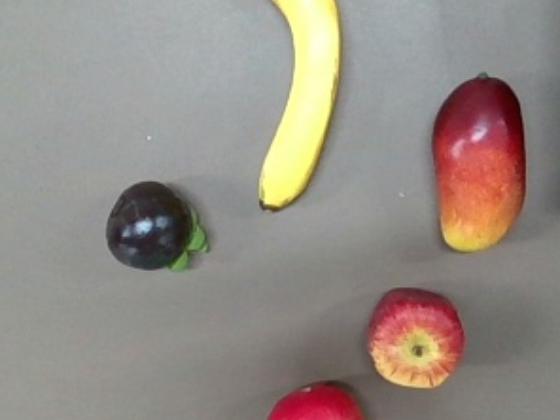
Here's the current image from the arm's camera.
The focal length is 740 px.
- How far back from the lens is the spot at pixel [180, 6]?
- Looks like 21 inches.
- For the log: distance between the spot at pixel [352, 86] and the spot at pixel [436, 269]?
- Roughly 6 inches in a straight line.
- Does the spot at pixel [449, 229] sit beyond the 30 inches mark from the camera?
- Nope
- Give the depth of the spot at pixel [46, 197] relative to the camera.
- Its depth is about 23 inches.
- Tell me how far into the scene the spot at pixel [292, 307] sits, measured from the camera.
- 22 inches.
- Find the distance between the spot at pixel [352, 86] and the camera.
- It's 21 inches away.
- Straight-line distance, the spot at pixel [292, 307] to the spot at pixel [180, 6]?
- I'd say 9 inches.
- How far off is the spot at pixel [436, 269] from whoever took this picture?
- 22 inches.
